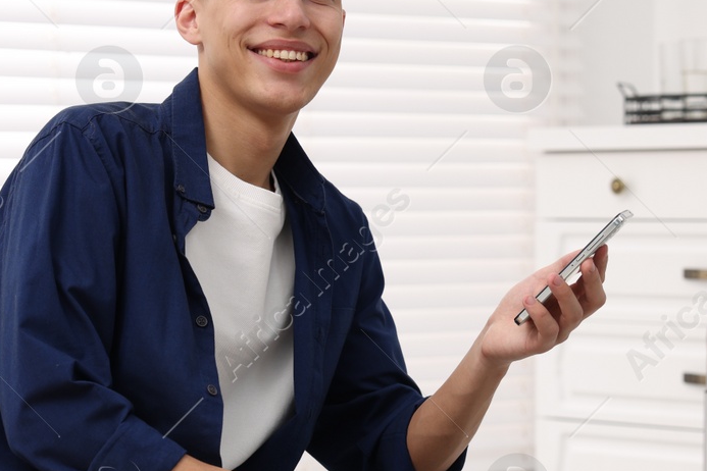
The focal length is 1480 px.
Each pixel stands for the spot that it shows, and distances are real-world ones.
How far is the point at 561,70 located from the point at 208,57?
2.26 meters

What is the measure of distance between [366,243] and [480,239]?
1964 mm

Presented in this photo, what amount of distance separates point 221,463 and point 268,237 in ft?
0.91

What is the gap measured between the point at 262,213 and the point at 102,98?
161 cm

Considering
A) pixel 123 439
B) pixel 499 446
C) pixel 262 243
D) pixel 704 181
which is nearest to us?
pixel 123 439

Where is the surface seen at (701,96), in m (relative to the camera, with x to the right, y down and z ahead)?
(0.75, -0.30, 3.24)

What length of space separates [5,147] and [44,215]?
1707mm

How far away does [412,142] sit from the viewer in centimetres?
370

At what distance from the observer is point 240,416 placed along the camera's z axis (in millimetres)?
1725

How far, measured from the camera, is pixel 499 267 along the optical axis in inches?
150

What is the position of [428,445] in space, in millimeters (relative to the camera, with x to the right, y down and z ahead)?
(88, 244, 1719)

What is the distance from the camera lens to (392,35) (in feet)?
12.1

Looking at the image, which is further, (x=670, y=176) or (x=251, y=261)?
(x=670, y=176)

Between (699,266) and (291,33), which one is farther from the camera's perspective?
(699,266)

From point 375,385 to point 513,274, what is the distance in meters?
2.02

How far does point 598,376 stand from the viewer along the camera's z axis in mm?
3222

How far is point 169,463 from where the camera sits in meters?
1.50

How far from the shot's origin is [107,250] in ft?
5.14

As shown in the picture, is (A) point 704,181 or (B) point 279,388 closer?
(B) point 279,388

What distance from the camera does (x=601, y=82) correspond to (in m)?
3.96

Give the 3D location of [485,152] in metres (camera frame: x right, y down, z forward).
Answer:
(0.34, -0.21, 3.82)

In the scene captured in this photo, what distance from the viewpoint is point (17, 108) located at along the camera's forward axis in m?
3.21

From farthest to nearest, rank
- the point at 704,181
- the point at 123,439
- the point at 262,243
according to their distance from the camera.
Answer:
the point at 704,181
the point at 262,243
the point at 123,439
